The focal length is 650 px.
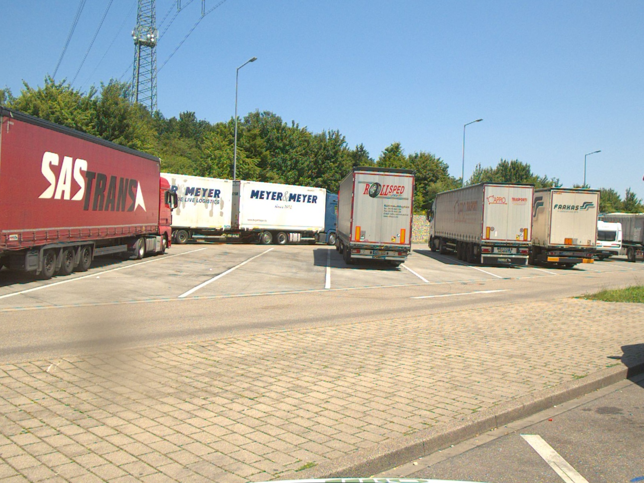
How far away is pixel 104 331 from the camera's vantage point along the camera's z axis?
32.4 feet

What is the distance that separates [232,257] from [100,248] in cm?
688

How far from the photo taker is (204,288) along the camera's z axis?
17.5 meters

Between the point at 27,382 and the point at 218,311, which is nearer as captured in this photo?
the point at 27,382

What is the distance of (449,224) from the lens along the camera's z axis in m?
40.2

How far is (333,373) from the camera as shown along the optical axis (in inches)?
264

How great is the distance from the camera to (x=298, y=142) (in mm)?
59077

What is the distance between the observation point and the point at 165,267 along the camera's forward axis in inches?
928

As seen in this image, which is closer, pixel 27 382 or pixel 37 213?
pixel 27 382

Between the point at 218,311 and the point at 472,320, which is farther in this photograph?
the point at 218,311

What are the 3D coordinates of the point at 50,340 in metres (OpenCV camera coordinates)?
(-3.66, 1.28, 8.91)

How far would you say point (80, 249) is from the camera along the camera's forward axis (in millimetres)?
19922

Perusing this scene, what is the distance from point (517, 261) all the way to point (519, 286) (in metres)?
11.9

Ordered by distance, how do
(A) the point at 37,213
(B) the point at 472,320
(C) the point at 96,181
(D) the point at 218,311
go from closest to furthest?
(B) the point at 472,320 → (D) the point at 218,311 → (A) the point at 37,213 → (C) the point at 96,181

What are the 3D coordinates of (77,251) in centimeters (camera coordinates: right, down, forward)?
(-736, 29, 1977)

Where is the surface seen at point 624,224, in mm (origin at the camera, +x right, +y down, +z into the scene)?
(22321, -1166, 47377)

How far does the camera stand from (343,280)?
21.5 m

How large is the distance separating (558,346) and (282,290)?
10307mm

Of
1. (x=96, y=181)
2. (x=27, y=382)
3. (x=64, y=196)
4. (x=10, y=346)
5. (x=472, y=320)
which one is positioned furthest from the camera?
(x=96, y=181)

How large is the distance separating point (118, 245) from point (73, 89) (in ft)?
82.7

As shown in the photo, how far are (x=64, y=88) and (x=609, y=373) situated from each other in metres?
45.3

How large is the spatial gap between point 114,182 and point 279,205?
2320cm

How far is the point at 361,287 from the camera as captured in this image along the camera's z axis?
19460mm
